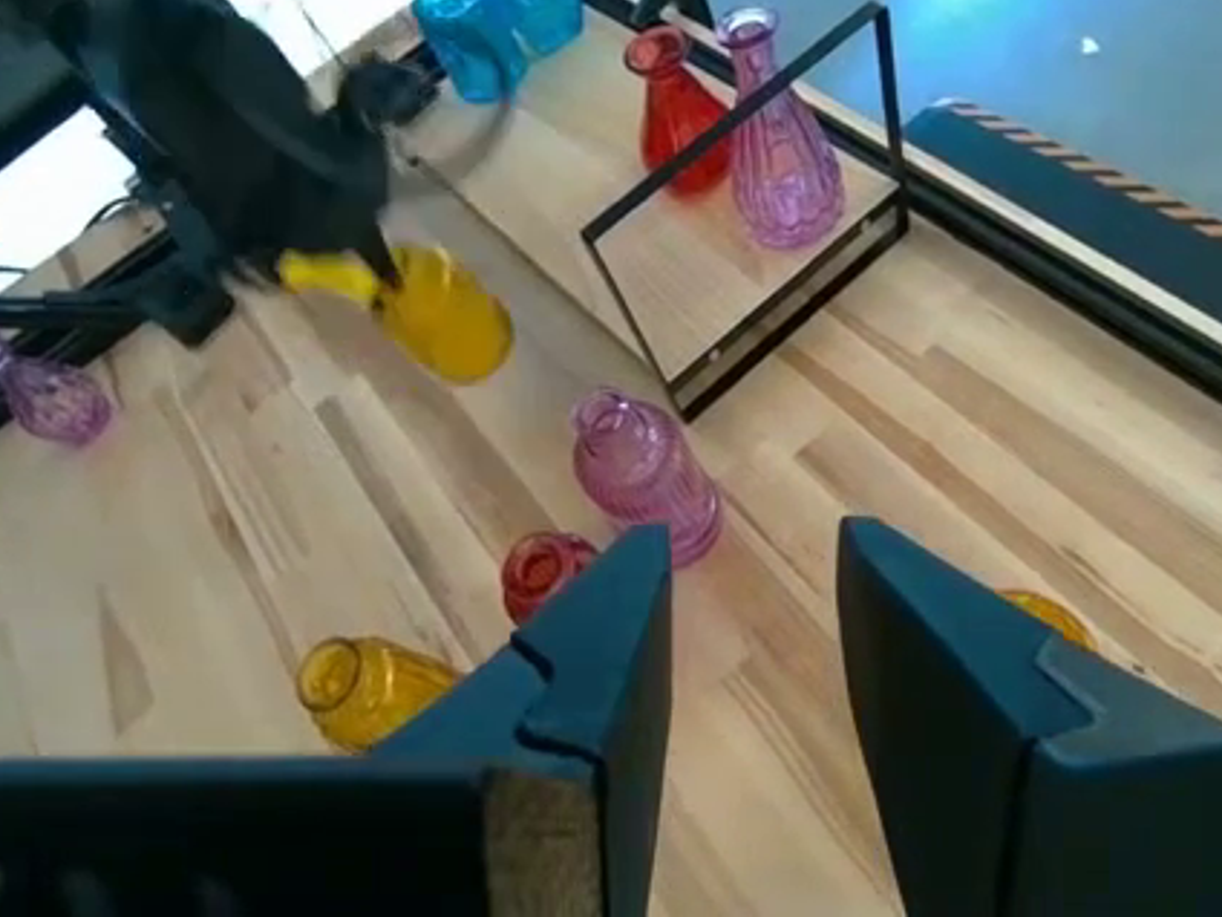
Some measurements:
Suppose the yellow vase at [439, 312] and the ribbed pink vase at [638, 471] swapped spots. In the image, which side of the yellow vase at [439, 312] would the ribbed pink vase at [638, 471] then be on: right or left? left
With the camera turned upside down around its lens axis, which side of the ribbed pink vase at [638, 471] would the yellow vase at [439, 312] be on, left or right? right
